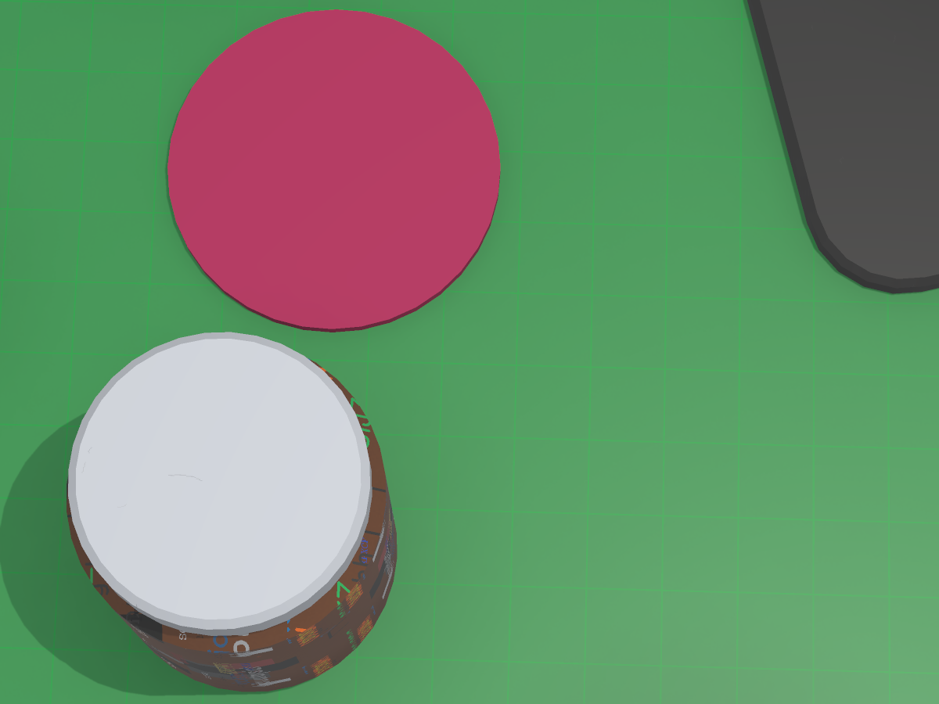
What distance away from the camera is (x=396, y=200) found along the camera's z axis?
77.2 centimetres

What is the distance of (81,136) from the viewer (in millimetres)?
781

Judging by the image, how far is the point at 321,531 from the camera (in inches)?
25.41

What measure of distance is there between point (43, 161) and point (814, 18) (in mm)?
214

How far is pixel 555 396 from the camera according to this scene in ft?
2.507

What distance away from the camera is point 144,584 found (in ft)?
2.109

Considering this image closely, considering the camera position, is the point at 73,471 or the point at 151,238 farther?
the point at 151,238

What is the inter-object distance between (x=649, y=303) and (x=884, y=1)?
10.5 centimetres

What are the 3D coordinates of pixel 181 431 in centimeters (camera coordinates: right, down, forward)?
(-6.6, 1.8, 65.1)

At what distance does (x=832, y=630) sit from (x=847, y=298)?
9.0cm

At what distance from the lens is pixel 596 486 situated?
2.488ft

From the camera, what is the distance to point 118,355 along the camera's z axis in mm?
767

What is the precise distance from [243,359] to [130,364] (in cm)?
2.6

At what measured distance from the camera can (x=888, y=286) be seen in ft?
2.501

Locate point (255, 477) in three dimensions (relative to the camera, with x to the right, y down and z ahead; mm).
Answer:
(-49, 29, 648)

